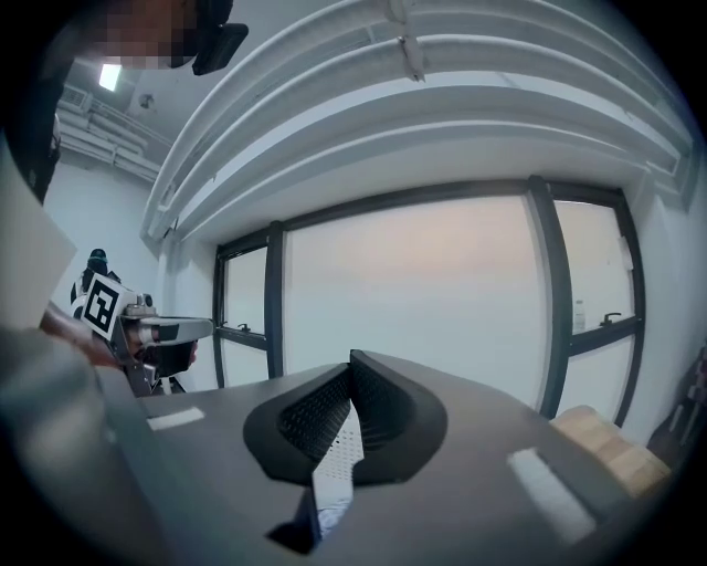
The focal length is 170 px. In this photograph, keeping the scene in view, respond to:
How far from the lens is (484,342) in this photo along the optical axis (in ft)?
2.19

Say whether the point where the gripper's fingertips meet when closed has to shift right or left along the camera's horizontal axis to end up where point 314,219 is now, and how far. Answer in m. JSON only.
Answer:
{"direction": "left", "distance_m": 0.257}

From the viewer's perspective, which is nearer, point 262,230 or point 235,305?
point 262,230

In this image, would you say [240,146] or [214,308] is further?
[214,308]

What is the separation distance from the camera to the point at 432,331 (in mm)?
772

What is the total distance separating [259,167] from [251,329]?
1217mm

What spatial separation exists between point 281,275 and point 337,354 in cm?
66.0

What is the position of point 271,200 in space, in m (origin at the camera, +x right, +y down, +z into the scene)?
(-0.485, -0.462, 0.859)

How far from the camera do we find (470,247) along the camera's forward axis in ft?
2.43

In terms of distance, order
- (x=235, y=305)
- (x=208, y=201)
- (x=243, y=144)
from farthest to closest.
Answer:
(x=235, y=305) → (x=208, y=201) → (x=243, y=144)

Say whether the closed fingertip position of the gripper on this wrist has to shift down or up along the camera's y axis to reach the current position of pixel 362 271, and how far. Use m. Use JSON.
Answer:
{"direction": "up", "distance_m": 0.102}

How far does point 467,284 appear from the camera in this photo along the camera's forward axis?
2.394ft

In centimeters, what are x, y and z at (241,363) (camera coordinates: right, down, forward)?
(-101.2, 74.4, 123.3)

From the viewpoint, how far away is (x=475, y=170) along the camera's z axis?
0.62 m

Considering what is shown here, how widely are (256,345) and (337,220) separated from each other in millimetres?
1082

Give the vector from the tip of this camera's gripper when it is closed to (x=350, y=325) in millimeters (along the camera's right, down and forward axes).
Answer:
(-15, 208, 827)

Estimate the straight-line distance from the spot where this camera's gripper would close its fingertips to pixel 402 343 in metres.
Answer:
0.81

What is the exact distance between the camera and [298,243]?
3.721 ft

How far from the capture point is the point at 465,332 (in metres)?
0.71

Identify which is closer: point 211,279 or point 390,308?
point 390,308

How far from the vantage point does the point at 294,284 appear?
1.11 meters

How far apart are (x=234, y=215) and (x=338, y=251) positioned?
0.77 meters

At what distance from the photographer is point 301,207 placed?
96.7cm

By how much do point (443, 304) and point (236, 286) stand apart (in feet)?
5.35

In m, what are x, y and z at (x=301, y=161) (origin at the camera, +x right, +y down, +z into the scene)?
(-0.291, -0.641, 0.773)

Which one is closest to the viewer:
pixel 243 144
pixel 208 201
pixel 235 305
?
pixel 243 144

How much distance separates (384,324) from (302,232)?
83.0 cm
